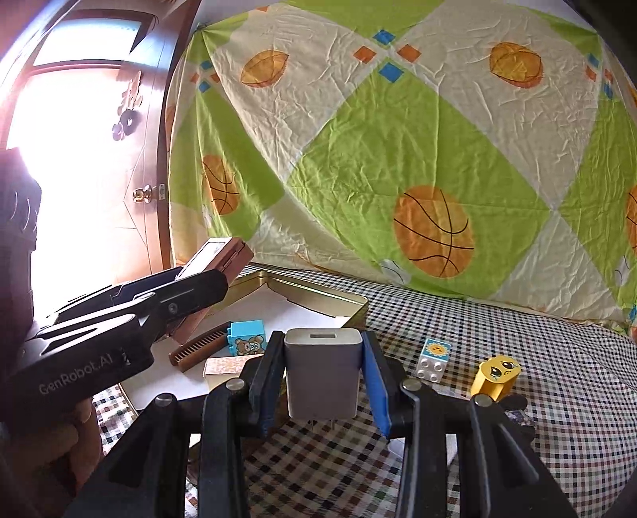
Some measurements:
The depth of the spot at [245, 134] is 516 mm.
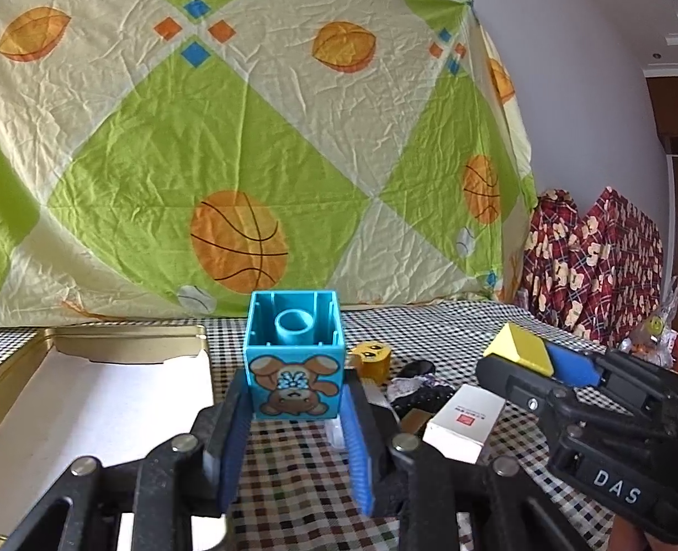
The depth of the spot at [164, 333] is 327 mm.
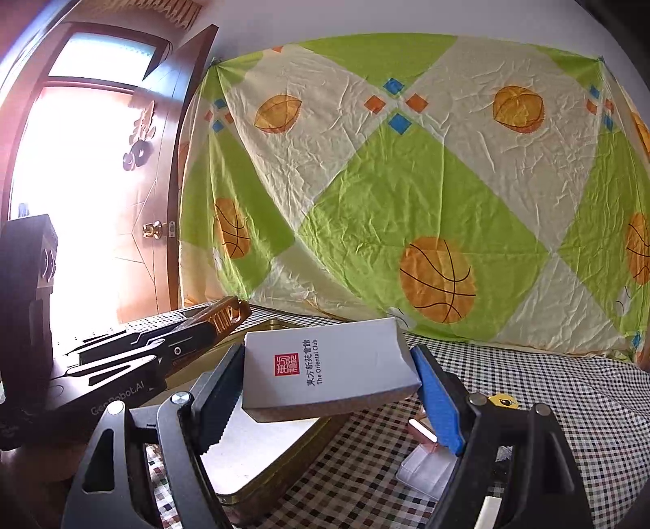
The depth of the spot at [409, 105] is 398 mm.
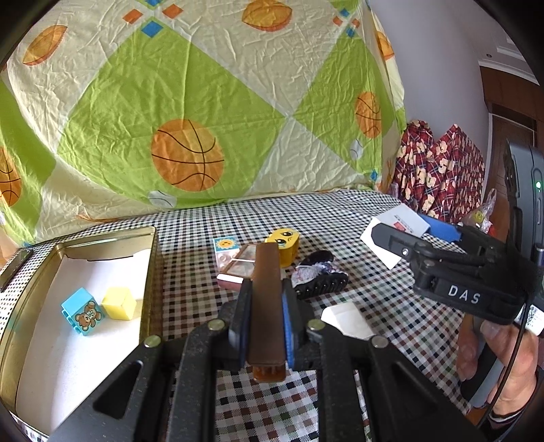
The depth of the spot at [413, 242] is 114 mm.
